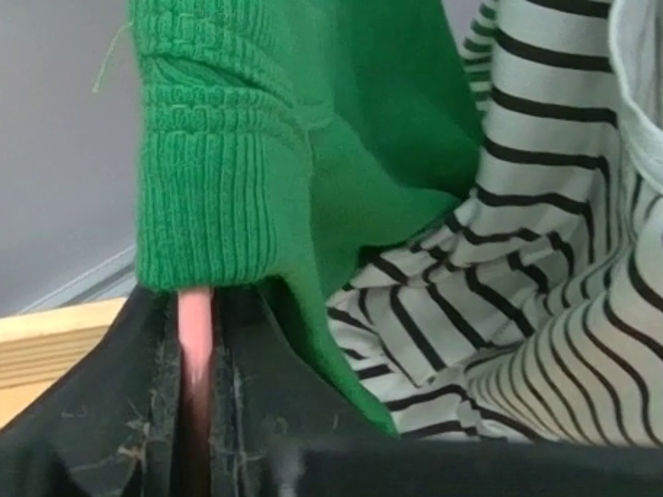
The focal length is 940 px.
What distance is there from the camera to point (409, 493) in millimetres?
35

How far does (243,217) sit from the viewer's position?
0.360 ft

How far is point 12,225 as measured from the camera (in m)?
0.544

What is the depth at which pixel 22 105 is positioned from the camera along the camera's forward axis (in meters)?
0.489

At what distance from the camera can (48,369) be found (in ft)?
1.664

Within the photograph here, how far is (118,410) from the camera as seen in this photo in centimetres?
8.9

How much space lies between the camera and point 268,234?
112mm
